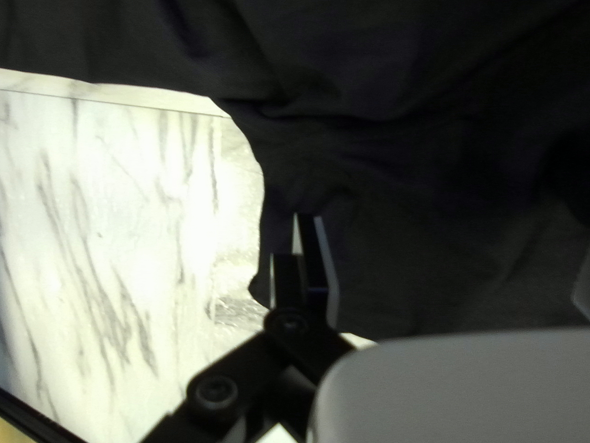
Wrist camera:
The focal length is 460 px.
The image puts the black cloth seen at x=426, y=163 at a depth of 205 mm.
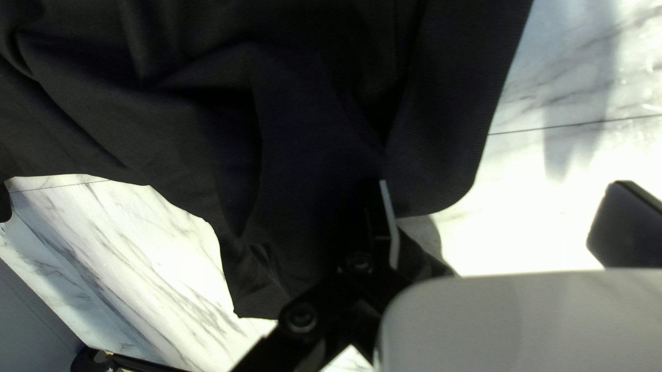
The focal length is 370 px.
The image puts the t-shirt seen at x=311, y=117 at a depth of 142 mm.
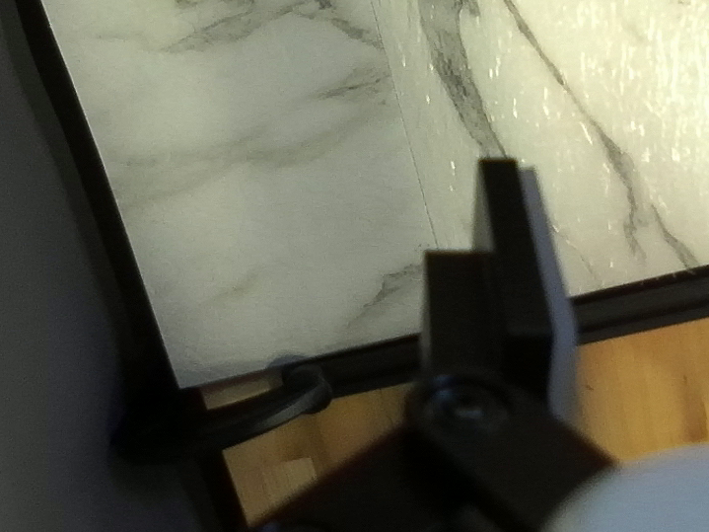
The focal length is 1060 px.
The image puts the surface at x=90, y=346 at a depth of 557 mm.
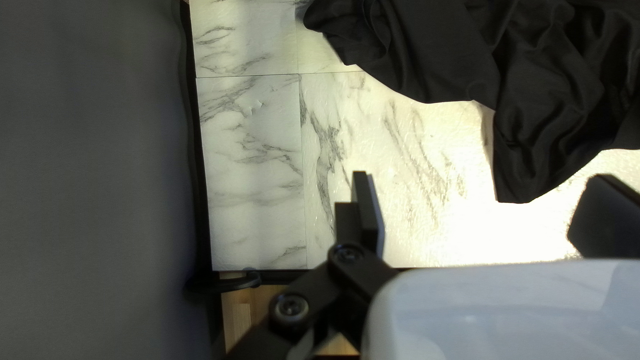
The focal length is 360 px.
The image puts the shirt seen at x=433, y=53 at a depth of 519 mm.
